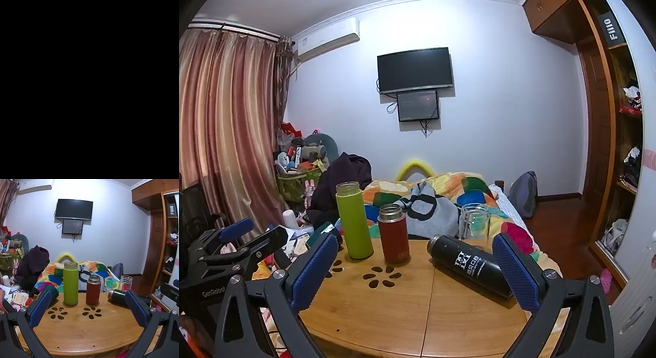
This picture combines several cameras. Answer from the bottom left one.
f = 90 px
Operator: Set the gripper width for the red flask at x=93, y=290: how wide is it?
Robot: about 59 millimetres
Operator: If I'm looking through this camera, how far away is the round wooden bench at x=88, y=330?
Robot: about 232 millimetres
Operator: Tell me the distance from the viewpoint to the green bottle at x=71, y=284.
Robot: about 341 millimetres
